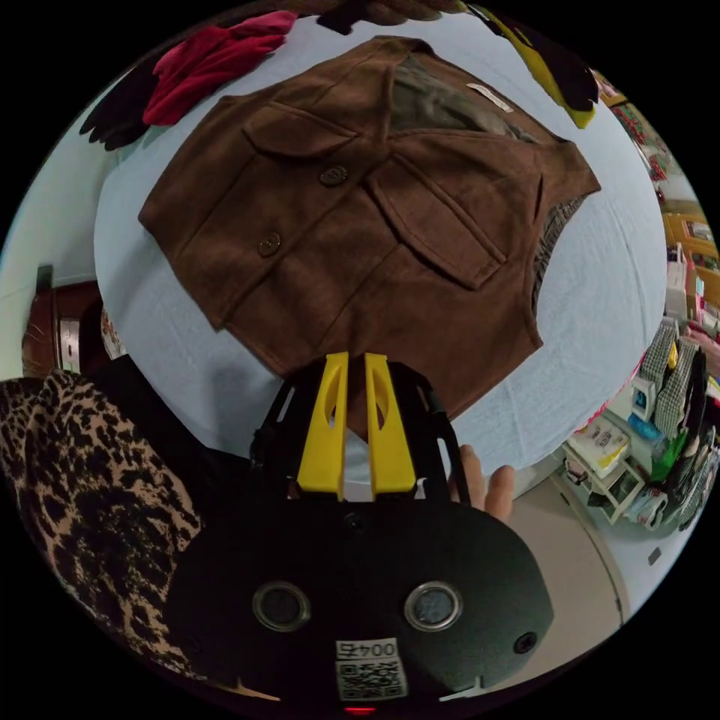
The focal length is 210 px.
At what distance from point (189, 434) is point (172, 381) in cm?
9.2

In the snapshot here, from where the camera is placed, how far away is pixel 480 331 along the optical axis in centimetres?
15.2

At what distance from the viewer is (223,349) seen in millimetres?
186

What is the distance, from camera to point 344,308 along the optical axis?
157 mm

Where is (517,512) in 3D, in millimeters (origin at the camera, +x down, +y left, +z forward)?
(1276, -1368, 1246)

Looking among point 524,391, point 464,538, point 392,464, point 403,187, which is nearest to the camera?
point 464,538

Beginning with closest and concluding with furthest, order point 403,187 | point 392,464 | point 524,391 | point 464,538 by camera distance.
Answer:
1. point 464,538
2. point 392,464
3. point 403,187
4. point 524,391

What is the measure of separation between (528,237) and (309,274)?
185 millimetres

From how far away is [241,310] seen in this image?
163 mm

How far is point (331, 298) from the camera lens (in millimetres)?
155

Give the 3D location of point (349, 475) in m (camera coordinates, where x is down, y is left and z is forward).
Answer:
(0.129, 0.013, 0.226)

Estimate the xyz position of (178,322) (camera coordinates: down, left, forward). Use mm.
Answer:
(-48, 206, 181)

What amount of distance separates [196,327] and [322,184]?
184mm

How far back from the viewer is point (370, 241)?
0.140 metres

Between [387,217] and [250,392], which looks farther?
[250,392]

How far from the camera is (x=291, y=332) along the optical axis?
0.547ft

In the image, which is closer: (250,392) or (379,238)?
(379,238)

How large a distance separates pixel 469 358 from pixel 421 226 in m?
0.111

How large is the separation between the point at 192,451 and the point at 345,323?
0.984ft

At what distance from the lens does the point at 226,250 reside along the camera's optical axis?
0.143 meters

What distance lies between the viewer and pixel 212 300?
158 millimetres

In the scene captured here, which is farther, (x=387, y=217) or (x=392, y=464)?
(x=387, y=217)

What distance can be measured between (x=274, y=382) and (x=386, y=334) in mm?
115
